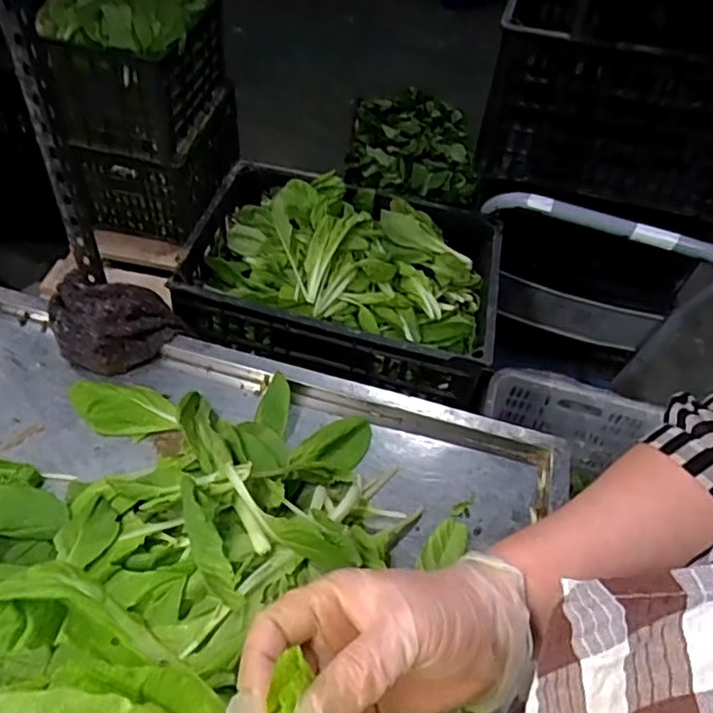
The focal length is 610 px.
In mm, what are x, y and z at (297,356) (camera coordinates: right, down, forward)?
(-89, 1, 922)

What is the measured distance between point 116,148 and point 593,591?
4.994 feet

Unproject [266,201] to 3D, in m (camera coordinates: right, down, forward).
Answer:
(-0.158, -0.271, 1.069)

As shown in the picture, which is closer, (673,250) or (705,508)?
(705,508)

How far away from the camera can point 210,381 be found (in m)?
0.65

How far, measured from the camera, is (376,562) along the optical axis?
19.46 inches

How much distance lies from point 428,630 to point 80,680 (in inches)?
5.72

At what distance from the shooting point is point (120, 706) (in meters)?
0.23

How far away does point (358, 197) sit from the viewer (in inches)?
40.41

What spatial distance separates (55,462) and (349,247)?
0.49 metres

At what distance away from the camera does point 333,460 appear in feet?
1.93

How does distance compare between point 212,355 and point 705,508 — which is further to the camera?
point 212,355

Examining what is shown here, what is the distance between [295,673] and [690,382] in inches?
61.54

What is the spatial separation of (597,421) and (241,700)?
3.863 feet

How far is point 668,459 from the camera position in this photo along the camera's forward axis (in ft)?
1.17

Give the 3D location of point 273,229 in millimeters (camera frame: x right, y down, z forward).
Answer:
(-129, -197, 948)

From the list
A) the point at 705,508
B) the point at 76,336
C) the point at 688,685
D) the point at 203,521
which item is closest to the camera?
the point at 688,685

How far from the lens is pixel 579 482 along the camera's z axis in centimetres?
136.6

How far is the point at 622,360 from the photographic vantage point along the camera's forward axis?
142.9 cm

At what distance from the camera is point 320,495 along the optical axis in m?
0.56

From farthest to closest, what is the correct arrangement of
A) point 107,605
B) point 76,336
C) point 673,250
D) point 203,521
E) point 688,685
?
point 673,250
point 76,336
point 203,521
point 107,605
point 688,685

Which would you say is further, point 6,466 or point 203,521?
point 6,466

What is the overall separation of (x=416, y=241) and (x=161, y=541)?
605 mm
